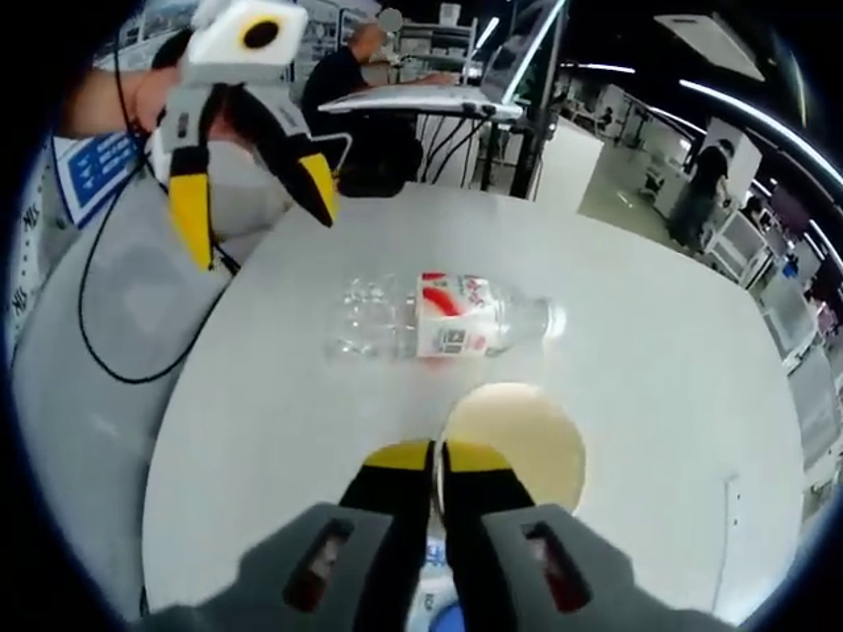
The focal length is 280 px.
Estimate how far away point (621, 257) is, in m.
0.34
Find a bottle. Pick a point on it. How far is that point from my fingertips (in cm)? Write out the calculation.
Where the fingertips would meet: pixel (456, 432), depth ≈ 12.8 cm
Bottle: pixel (455, 315), depth ≈ 17.1 cm
Ahead = object depth - fingertip depth = 17.1 - 12.8 = 4.3 cm
Right of the fingertips ≈ 0.2 cm
Down from the fingertips ≈ -5.8 cm
Straight-line distance = sqrt(ahead^2 + right^2 + down^2) = sqrt(4.3^2 + 0.2^2 + (-5.8)^2) = 7.2 cm
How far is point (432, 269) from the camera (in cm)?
27.3
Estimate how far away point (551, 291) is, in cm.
27.0
